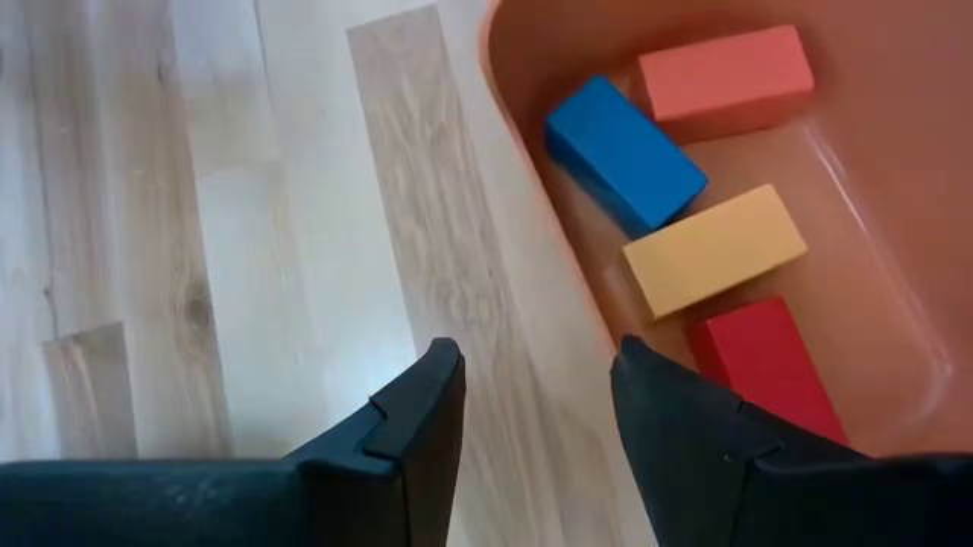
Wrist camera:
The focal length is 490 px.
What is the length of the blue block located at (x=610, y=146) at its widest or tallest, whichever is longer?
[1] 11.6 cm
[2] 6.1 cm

[2] 6.1 cm

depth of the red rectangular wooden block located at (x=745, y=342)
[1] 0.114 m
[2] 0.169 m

[2] 0.169 m

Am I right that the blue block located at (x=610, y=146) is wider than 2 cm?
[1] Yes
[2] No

[1] Yes

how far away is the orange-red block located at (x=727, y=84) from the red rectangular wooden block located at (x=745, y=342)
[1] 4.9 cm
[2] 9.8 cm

[2] 9.8 cm

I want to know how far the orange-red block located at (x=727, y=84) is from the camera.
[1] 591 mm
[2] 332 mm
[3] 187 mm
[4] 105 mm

[3] 187 mm

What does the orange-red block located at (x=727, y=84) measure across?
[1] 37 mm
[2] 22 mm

[1] 37 mm

